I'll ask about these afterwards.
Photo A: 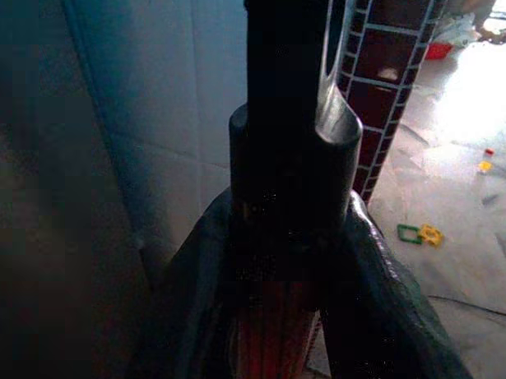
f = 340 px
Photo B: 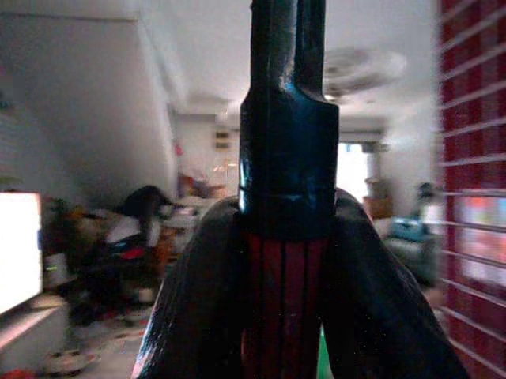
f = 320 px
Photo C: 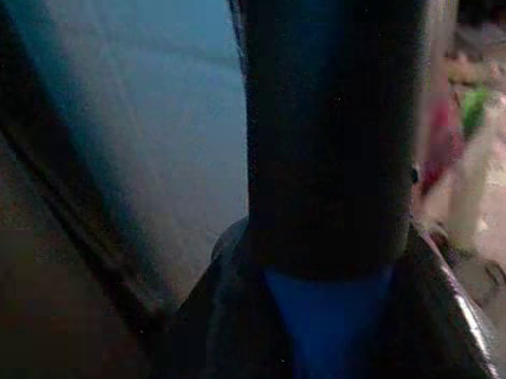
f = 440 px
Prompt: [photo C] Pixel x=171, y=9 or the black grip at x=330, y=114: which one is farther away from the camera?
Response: Pixel x=171, y=9

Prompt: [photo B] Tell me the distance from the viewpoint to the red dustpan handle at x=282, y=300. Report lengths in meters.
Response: 0.071 m

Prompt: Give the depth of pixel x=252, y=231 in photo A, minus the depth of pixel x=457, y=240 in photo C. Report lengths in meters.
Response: -0.900 m

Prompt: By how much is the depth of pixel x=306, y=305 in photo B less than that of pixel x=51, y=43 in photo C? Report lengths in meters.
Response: 0.400 m

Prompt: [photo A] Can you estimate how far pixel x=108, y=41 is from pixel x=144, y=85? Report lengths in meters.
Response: 0.068 m

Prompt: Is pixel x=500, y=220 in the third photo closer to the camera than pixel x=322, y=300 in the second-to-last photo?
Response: No

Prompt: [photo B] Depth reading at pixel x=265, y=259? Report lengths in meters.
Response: 0.069 m

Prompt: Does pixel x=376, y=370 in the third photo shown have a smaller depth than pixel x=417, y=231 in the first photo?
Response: Yes

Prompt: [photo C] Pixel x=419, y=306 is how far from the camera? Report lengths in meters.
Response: 0.061 m

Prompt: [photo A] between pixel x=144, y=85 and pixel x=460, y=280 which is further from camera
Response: Pixel x=460, y=280

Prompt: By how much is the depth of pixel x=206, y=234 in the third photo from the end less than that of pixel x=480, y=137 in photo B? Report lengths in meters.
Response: 0.413 m

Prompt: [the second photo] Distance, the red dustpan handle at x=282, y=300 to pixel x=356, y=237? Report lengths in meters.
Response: 0.021 m

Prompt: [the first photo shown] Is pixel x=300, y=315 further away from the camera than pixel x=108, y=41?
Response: No

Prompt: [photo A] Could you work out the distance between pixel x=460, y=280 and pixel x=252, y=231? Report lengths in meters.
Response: 1.051 m

